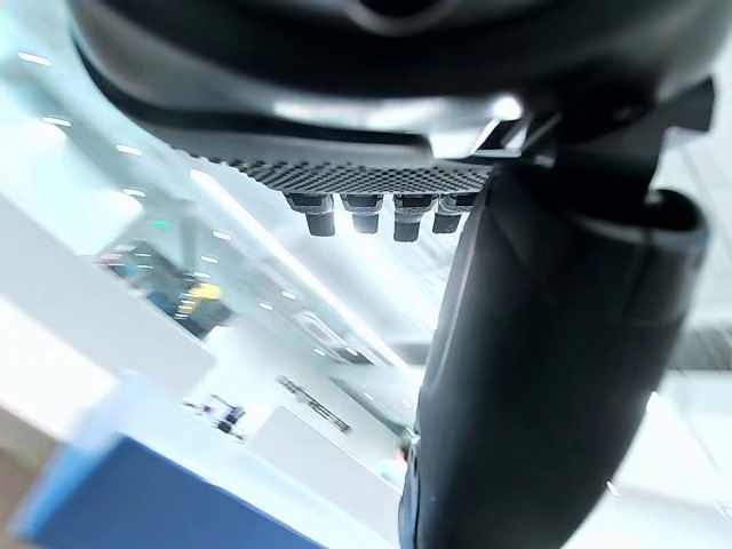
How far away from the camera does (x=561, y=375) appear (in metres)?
0.05

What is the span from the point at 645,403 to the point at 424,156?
0.163 ft

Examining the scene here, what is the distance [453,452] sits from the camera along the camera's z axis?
57 mm

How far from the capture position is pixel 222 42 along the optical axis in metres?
0.04

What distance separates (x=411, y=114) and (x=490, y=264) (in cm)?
2.3

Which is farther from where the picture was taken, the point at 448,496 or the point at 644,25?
the point at 448,496

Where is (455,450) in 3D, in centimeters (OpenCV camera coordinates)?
(1.2, 2.6, 5.7)

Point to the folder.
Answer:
[138,503]

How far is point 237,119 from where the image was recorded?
48 mm

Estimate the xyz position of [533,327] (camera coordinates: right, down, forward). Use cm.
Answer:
(2.1, 0.5, 4.6)

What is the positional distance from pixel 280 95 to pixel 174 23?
0.01m

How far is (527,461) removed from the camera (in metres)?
0.05

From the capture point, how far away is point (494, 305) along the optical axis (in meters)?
0.05

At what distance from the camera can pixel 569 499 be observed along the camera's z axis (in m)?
0.06

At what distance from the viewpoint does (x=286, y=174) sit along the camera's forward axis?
2.85 inches

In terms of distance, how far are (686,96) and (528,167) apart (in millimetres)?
21

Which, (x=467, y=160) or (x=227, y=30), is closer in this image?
(x=227, y=30)
